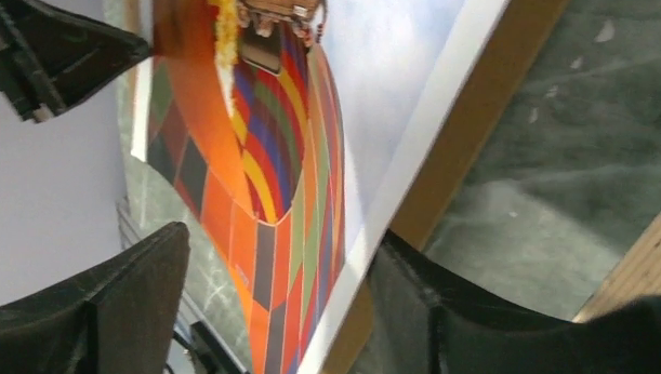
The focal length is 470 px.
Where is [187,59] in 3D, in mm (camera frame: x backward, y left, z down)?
(-306, 96, -85)

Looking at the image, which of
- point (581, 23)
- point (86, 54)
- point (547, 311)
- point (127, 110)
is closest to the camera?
point (581, 23)

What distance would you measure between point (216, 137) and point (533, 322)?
0.261m

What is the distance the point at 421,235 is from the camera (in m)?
0.197

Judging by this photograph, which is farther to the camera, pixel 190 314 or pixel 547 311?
pixel 190 314

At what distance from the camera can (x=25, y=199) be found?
1.515 feet

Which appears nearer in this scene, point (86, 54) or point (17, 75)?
point (17, 75)

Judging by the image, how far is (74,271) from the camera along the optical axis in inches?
21.98

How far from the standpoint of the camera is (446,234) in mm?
191

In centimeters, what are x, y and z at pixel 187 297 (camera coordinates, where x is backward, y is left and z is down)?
(-45.5, 14.1, 10.9)

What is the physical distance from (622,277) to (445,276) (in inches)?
2.39

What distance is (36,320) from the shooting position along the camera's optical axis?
69 millimetres

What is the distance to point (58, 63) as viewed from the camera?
0.941ft

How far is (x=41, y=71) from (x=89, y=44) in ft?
0.131

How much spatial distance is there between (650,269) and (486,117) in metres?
0.064

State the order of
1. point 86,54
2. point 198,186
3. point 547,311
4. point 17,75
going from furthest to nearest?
point 198,186 → point 86,54 → point 17,75 → point 547,311

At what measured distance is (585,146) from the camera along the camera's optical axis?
142 mm

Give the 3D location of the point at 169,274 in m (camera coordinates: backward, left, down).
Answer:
(-0.128, 0.045, 0.024)

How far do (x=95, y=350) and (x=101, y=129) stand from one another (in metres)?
0.457

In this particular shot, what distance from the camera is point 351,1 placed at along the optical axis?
18.2 cm

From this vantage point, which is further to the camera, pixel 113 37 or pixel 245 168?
pixel 113 37

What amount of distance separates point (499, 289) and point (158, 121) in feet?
0.959

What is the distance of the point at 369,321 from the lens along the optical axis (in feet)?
0.795
